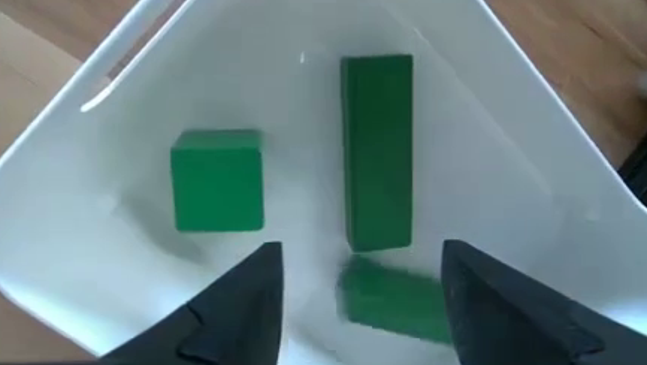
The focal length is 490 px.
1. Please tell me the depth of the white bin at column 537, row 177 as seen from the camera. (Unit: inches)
The camera is 8.6 inches from the white bin at column 537, row 177.
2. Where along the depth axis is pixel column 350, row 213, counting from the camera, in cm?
19.6 centimeters from the camera.
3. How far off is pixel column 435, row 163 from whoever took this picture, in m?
Around 0.211 meters.
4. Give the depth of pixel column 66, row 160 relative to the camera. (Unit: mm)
I'd say 183 millimeters.
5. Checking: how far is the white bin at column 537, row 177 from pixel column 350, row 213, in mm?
It comes to 90 millimeters.
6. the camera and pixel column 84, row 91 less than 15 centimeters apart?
yes
